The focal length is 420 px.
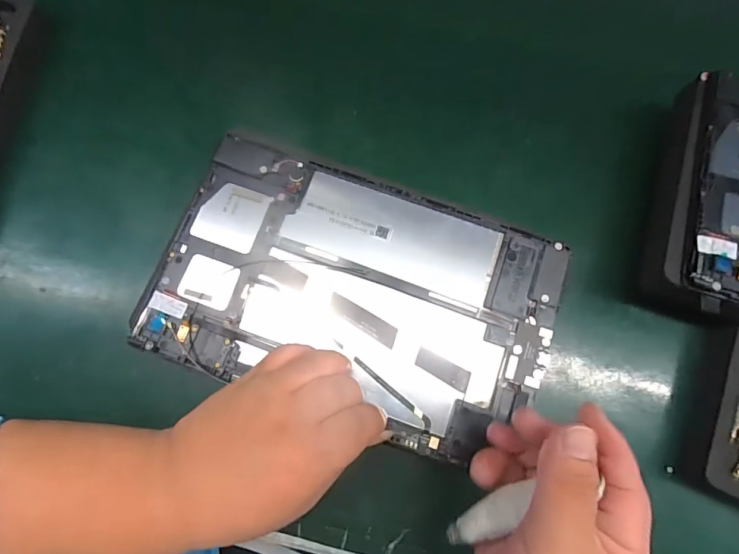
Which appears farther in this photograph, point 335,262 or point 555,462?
point 335,262

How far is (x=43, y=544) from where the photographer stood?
0.171 m

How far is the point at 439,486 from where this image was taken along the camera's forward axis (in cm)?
26.6

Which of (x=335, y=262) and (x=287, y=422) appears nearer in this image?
(x=287, y=422)

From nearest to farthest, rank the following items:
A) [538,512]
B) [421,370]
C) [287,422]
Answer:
[538,512]
[287,422]
[421,370]

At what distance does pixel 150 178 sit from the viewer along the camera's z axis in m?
0.304

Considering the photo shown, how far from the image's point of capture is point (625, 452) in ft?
0.606

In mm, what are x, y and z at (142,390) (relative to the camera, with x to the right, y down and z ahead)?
(-150, 75, 272)

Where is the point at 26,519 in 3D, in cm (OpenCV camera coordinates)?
(-14.3, 10.1, 16.9)

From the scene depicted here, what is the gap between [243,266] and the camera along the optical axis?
0.265m

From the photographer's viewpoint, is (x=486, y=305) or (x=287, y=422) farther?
(x=486, y=305)

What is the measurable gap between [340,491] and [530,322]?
15.8 cm

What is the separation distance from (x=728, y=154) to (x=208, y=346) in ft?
1.121

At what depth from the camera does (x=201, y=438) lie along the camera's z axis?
198 millimetres

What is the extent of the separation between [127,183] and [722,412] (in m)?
0.421

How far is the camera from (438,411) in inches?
9.99

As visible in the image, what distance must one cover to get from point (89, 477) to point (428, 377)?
179mm

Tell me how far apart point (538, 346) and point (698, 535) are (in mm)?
152

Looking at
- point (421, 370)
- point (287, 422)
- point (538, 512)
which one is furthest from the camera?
point (421, 370)

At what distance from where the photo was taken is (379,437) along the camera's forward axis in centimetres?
23.1

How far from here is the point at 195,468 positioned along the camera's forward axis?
0.620 ft

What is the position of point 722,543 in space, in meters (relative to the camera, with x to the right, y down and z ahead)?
(0.213, 0.162, 0.271)

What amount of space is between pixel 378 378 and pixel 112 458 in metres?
0.142
